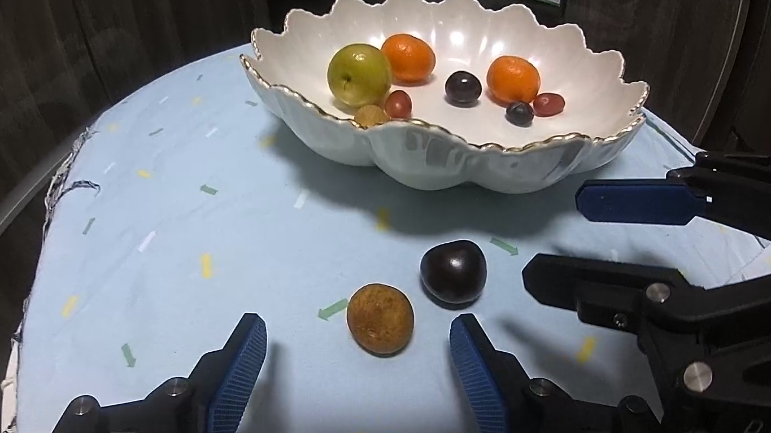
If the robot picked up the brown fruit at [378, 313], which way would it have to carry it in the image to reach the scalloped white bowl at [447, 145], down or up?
up
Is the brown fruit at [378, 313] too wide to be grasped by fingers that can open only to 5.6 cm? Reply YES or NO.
NO
